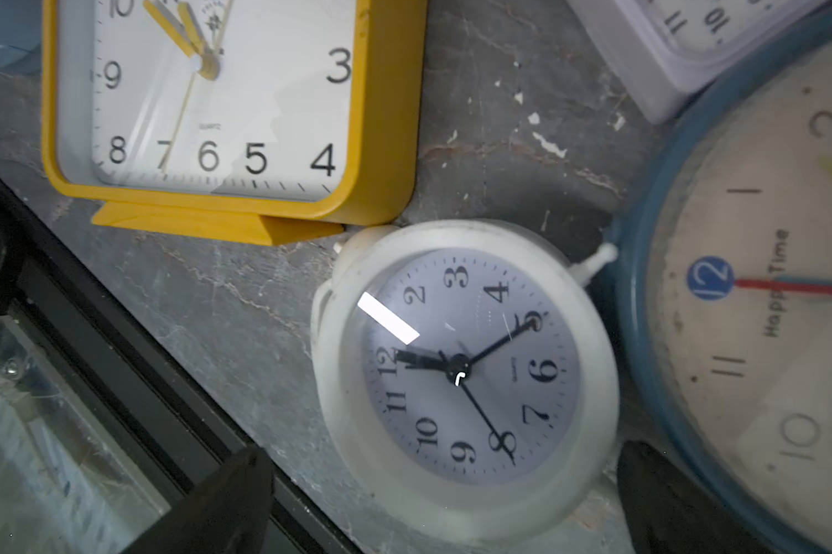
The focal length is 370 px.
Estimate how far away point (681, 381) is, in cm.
9.3
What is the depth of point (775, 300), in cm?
8.9
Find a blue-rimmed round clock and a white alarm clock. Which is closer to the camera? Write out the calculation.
Blue-rimmed round clock: pixel (800, 267), depth ≈ 8.7 cm
White alarm clock: pixel (464, 359), depth ≈ 11.1 cm
Compare the depths: 8.7 < 11.1
Answer: blue-rimmed round clock
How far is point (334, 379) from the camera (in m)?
0.114
